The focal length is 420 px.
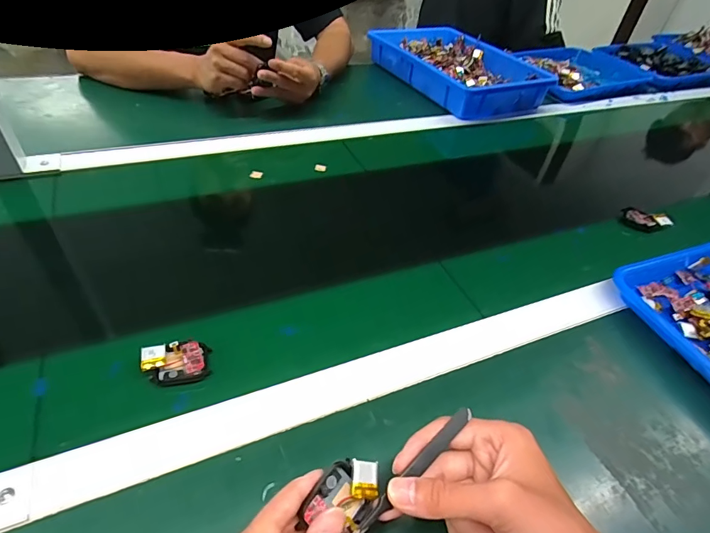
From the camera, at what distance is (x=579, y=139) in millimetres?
2338

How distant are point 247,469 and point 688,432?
384 millimetres

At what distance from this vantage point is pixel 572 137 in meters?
2.32

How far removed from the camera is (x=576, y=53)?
1.11 metres

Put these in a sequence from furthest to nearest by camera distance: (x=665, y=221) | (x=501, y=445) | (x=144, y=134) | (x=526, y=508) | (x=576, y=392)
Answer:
(x=144, y=134) → (x=665, y=221) → (x=576, y=392) → (x=501, y=445) → (x=526, y=508)

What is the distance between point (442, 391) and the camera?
37.5 centimetres

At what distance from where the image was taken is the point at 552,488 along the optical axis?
0.25 meters

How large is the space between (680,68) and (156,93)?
4.165 feet

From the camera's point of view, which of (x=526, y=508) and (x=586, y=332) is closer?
(x=526, y=508)

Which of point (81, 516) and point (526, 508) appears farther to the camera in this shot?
point (81, 516)

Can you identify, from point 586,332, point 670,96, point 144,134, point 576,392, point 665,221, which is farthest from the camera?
point 670,96

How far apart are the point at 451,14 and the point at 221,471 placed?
1.27m

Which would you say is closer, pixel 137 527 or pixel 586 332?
pixel 137 527

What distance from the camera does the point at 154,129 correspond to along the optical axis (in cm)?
68.2

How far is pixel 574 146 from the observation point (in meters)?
2.35

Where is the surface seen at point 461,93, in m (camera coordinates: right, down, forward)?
(0.195, -0.317, 0.765)

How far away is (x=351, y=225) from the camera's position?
1508 millimetres

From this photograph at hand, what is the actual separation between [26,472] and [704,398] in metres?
0.58

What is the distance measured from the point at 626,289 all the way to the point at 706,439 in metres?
0.15

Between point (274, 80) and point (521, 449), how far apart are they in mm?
621

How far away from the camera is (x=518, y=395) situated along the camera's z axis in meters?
0.38

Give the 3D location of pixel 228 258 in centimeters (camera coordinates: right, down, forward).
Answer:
(-35.7, -2.4, 117.7)

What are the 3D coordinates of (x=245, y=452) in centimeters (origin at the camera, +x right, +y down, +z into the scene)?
(-8.4, 14.2, 31.8)
